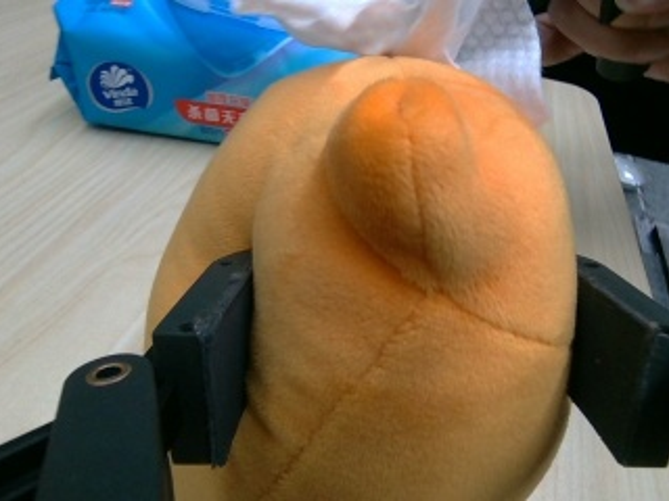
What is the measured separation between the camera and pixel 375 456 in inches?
2.78

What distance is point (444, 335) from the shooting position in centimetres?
6.9

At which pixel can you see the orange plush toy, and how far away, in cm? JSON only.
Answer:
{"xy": [389, 291], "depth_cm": 7.1}

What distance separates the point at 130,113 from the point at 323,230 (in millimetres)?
240

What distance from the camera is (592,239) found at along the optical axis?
0.254 meters

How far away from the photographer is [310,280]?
7.5 cm

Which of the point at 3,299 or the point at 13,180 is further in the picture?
the point at 13,180

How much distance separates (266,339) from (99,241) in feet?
0.573

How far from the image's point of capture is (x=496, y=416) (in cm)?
7.0

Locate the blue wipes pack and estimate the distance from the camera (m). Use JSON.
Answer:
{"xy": [164, 72], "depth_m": 0.252}

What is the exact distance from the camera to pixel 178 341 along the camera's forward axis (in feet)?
0.221

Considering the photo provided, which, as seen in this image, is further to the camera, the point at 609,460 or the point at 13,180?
the point at 13,180

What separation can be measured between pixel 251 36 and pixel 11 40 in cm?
24.3

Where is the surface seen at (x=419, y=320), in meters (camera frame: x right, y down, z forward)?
(0.013, 0.011, 0.069)

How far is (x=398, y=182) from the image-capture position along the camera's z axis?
6.6cm

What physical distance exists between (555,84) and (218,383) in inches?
17.27

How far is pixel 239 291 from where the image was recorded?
80 mm

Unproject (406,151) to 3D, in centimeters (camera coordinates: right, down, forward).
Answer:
(1.0, -1.4, 6.5)

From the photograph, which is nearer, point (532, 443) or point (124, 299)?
point (532, 443)
